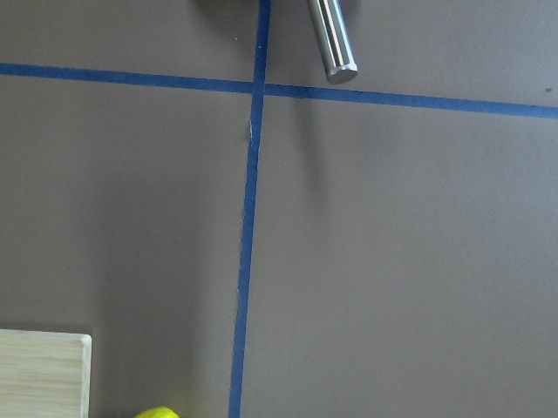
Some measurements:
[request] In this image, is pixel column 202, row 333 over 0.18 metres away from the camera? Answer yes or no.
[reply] Yes.
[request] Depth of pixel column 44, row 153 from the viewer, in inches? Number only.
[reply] 13.8
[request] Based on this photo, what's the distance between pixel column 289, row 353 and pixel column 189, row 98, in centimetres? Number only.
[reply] 24.3
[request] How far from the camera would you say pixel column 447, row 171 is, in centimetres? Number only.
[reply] 36.2
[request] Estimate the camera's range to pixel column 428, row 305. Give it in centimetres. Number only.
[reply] 36.3
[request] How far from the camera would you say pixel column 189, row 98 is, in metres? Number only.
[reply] 0.354
